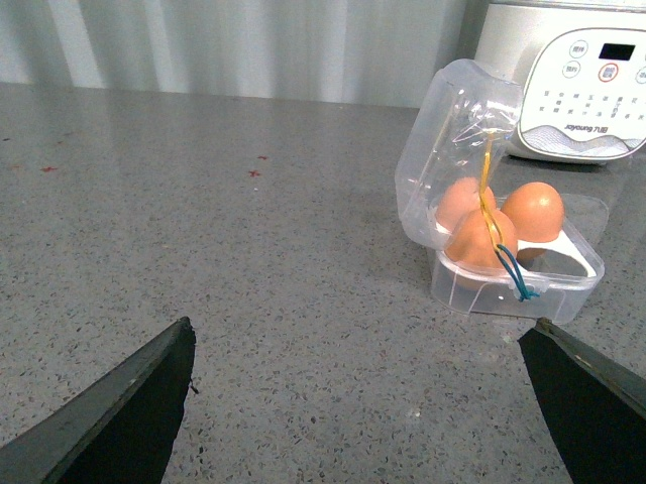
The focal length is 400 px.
How far must the end effector move forward until its tips are level with the egg at (458, 206)?
(a) 28 cm
(b) 14 cm
(c) 56 cm
(d) 111 cm
(b) 14 cm

Are the gripper and the egg at (458, 206) aligned to within 4 cm?
(a) Yes
(b) No
(b) No

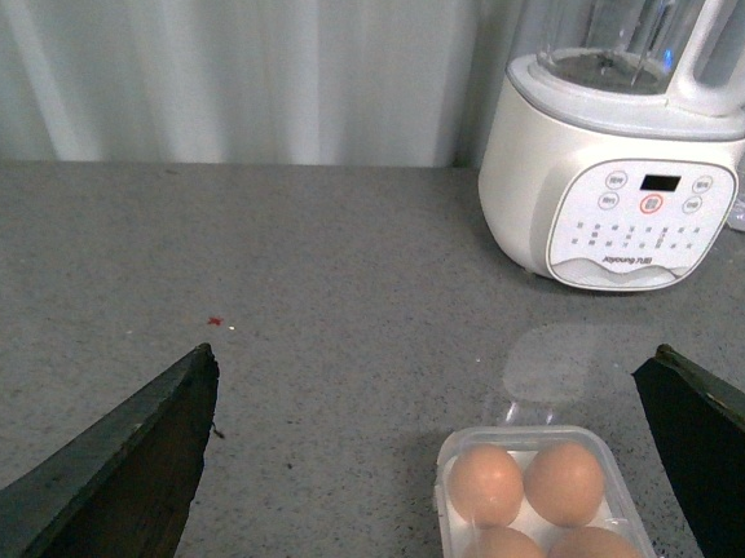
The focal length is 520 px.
How far must the end effector move forward until its tips are level with the white appliance at (602, 196)?
(a) 32 cm
(b) 58 cm
(a) 32 cm

